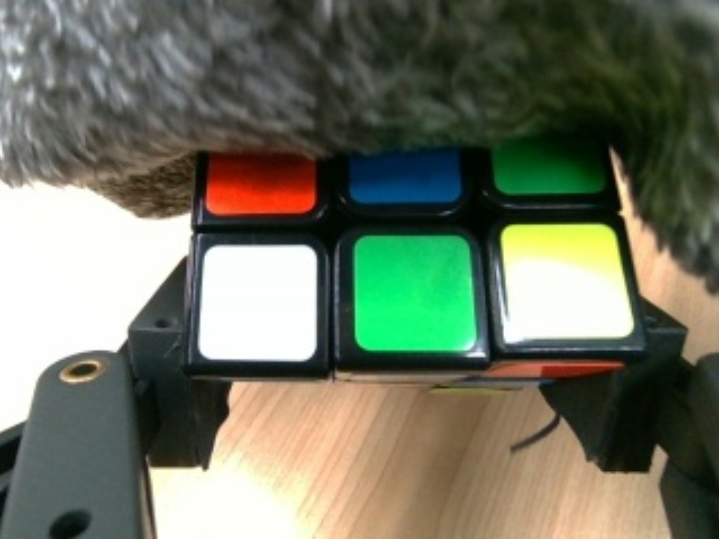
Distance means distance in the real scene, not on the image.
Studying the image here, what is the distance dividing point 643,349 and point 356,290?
41 mm

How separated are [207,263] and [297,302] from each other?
0.015m

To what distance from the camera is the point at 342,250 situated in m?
0.073

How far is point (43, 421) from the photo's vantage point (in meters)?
0.058

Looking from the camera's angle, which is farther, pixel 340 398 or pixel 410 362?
pixel 340 398

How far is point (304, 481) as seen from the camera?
0.149m

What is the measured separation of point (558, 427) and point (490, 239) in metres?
0.105

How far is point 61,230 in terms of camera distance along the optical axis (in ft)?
0.755

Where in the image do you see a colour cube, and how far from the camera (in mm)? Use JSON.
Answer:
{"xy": [410, 263], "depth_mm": 73}

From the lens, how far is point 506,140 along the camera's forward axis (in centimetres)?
7.4

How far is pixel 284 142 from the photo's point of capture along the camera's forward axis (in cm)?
8.1

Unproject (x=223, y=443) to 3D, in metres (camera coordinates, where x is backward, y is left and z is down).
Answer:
(-0.158, 0.045, 0.058)

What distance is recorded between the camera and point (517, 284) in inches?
2.83

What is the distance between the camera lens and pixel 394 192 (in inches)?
3.01

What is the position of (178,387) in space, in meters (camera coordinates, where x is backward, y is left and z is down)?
(-0.075, 0.029, 0.019)

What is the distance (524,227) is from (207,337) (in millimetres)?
50

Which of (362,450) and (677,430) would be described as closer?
(677,430)

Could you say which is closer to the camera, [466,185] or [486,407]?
[466,185]
